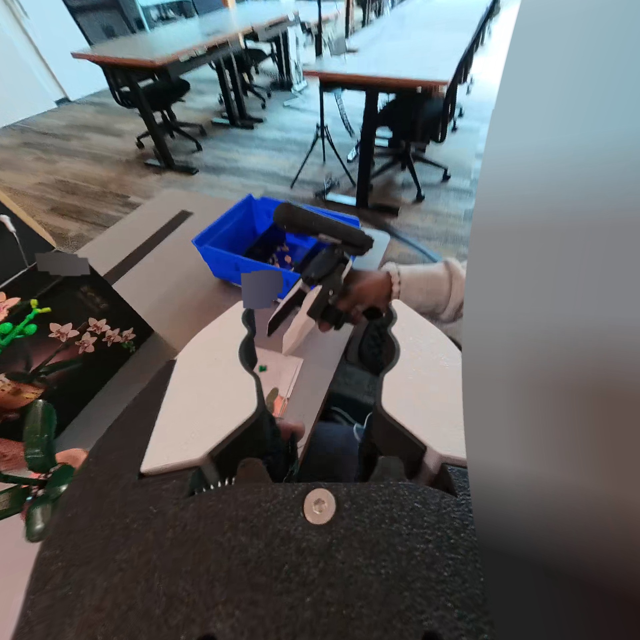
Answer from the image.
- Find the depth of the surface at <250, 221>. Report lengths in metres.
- 0.68 metres.
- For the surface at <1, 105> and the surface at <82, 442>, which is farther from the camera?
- The surface at <1, 105>.
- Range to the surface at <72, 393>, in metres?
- 0.43 metres.
